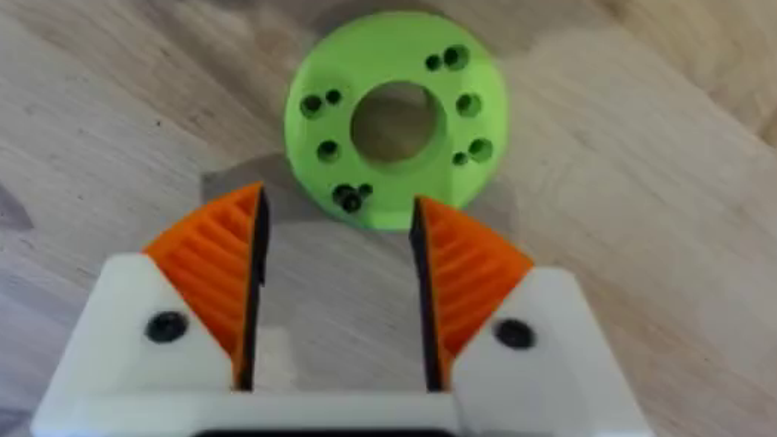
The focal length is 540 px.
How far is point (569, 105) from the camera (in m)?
0.236
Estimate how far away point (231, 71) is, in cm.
22.4
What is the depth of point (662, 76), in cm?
23.5
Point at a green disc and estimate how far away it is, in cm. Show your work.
Location: (409, 48)
Endpoints: (286, 120), (506, 120)
Size in the image = 506 − 286 = 220 px
True size ≈ 8.8 cm
Distance = focal length × true size ÷ size in the image = 540 × 8.8 ÷ 220 = 21.6 cm
